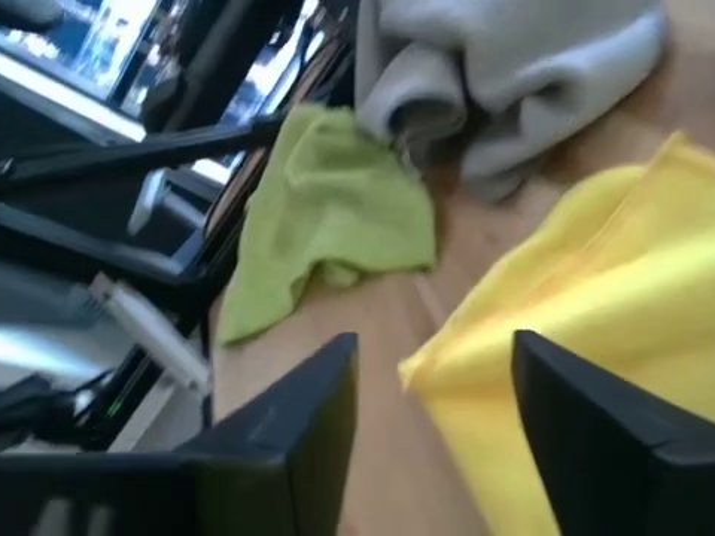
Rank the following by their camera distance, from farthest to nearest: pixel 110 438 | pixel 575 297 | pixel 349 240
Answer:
1. pixel 110 438
2. pixel 349 240
3. pixel 575 297

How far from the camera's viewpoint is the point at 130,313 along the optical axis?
0.47 m

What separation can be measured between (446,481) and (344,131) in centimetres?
23.9

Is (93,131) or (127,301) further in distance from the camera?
(93,131)

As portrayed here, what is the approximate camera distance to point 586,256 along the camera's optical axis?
17.9 cm

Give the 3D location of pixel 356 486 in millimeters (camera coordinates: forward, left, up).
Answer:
(258, 0, -117)

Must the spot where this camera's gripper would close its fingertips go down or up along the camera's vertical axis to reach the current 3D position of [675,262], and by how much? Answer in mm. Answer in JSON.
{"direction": "up", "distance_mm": 21}

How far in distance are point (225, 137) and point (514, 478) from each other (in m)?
0.37

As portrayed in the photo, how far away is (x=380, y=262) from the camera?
0.994 feet

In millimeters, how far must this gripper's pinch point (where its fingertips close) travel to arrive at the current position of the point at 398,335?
173

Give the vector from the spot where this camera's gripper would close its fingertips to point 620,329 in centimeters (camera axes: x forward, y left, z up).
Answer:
(4.3, -6.7, -0.1)

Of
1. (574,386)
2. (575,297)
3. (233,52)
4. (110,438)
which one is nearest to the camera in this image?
(574,386)

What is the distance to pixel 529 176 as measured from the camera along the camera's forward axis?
0.812ft

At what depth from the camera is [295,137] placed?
38.7cm

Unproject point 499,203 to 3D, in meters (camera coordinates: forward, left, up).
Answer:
(0.258, -0.078, 0.035)

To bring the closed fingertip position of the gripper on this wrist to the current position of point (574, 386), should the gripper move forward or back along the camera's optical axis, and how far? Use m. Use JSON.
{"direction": "back", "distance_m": 0.034}

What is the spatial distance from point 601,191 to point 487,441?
0.351ft

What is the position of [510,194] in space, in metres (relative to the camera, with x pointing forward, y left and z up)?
(0.254, -0.082, 0.040)

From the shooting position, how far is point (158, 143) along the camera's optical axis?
0.42 m

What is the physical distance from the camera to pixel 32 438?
1.929 ft

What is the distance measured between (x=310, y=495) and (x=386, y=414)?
0.20 metres

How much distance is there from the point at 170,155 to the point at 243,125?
0.07 metres

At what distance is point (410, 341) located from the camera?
270mm

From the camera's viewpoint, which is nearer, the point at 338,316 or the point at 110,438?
the point at 338,316

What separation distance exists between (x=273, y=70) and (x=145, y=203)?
2.516ft

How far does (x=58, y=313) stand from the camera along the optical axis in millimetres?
1758

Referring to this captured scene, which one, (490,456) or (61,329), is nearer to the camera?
(490,456)
